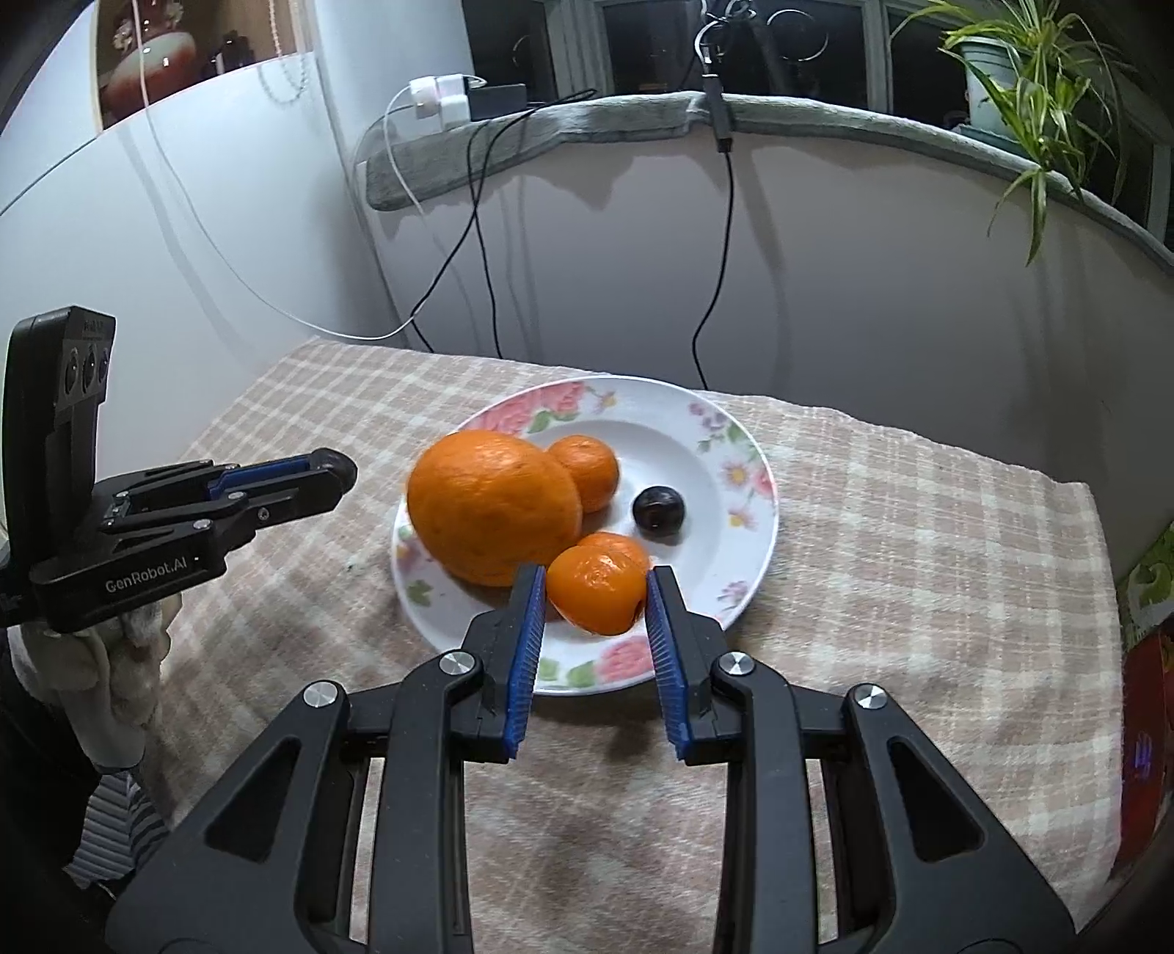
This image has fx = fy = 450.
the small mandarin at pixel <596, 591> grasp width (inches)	1.1
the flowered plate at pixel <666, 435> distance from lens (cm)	24.1
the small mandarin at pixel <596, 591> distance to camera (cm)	11.4
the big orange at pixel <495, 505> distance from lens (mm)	154
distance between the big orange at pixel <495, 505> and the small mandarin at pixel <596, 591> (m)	0.056
